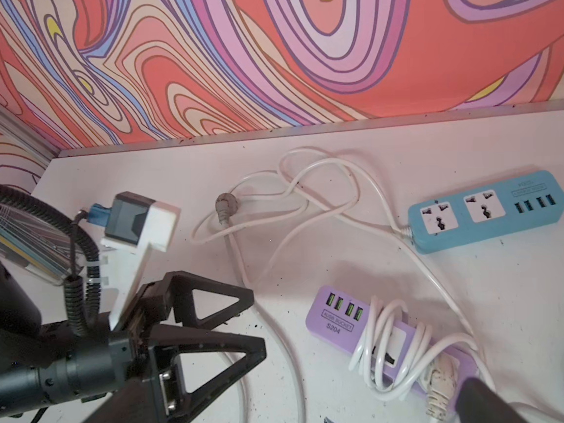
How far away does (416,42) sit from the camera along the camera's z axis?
0.436 metres

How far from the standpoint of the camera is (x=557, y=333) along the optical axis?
0.310 m

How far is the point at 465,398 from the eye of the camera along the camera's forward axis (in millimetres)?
90

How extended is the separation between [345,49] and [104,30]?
38.2 cm

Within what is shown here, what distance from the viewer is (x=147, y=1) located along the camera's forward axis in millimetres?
484

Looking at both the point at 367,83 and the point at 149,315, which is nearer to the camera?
the point at 149,315

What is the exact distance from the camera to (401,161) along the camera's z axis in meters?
0.474

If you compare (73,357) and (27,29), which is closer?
(73,357)

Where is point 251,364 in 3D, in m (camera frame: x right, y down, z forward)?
(-0.021, 0.104, 0.241)

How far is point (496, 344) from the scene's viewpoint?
1.064 feet

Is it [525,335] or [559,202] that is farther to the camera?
[559,202]

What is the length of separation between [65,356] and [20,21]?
0.564 meters

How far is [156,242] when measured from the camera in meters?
0.244

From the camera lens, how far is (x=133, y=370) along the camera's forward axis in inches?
9.23

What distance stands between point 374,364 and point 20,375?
0.278 metres

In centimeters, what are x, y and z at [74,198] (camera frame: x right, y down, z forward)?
(-42.5, -2.5, 70.3)

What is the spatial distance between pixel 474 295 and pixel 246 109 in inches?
18.04

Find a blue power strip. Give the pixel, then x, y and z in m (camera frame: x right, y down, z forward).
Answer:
[487,209], at (0.238, -0.002, 0.365)
